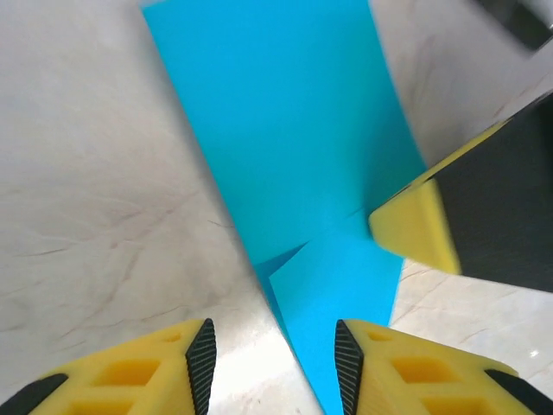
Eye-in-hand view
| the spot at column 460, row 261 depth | 0.115 m |
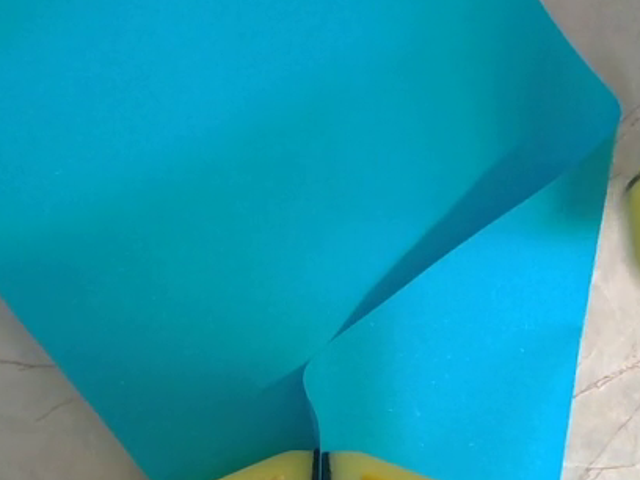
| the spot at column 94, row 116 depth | 0.081 m |
